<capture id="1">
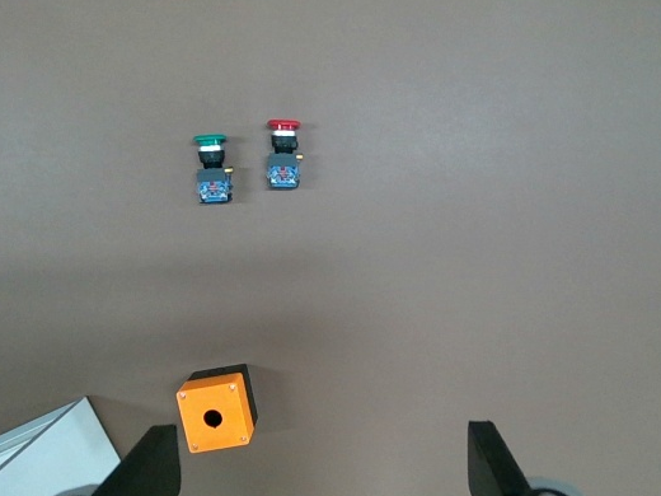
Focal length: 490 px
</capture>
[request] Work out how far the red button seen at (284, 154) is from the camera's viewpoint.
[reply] About 574 millimetres.
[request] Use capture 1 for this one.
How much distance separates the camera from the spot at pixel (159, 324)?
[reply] About 633 millimetres.
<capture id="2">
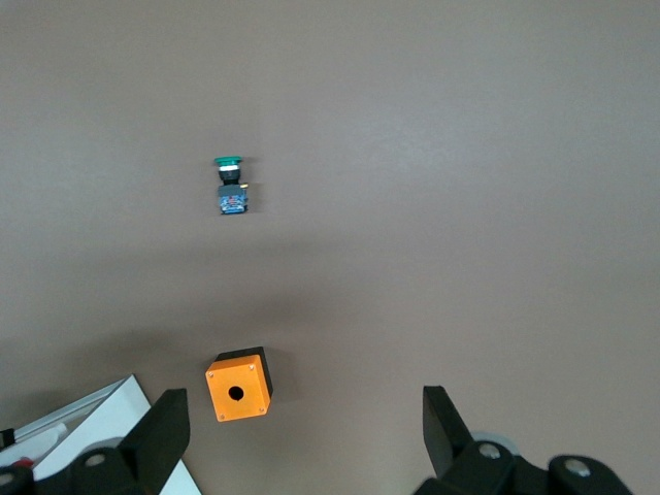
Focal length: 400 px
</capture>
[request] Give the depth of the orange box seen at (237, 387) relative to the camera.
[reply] About 566 millimetres.
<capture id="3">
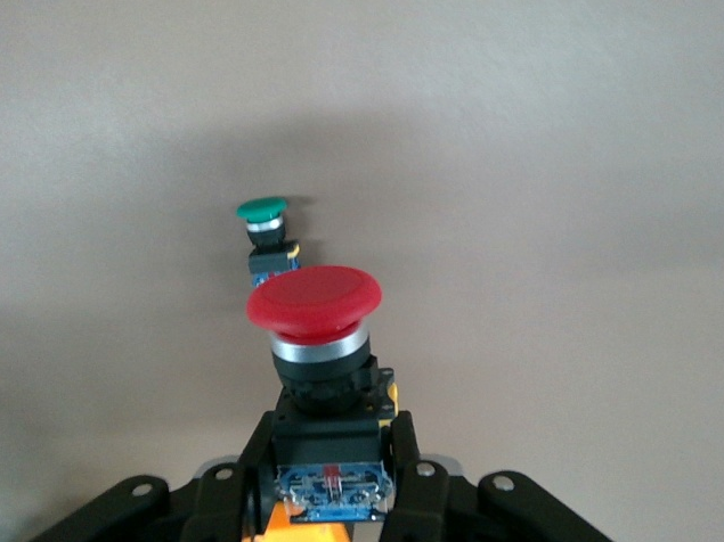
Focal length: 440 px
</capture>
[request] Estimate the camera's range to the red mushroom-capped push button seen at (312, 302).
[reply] About 122 millimetres.
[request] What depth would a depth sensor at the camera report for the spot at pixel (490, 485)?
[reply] About 107 millimetres.
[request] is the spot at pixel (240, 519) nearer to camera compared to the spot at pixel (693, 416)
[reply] Yes.
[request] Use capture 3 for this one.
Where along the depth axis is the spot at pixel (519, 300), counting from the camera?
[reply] About 370 millimetres.
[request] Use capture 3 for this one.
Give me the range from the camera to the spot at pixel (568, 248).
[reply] About 351 millimetres.
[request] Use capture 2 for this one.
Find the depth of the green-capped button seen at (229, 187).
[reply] About 549 millimetres.
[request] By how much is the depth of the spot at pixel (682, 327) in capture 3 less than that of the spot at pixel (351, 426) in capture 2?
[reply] 267 millimetres.
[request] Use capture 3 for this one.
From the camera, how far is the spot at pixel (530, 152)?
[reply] About 327 millimetres.
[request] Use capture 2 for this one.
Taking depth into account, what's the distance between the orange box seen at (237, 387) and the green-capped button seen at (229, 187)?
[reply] About 282 millimetres.
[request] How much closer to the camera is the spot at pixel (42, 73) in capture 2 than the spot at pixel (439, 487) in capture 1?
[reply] 93 millimetres.
